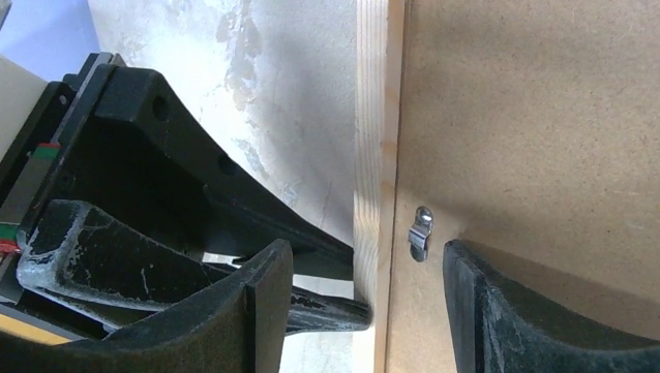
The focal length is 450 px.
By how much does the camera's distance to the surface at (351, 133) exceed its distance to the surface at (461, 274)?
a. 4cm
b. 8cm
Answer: b
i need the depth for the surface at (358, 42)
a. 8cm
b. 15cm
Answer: b
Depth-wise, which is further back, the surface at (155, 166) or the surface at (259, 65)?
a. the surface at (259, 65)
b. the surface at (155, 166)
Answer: a
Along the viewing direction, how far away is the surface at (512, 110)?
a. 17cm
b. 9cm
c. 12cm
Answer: c
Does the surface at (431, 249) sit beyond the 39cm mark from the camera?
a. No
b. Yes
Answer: a
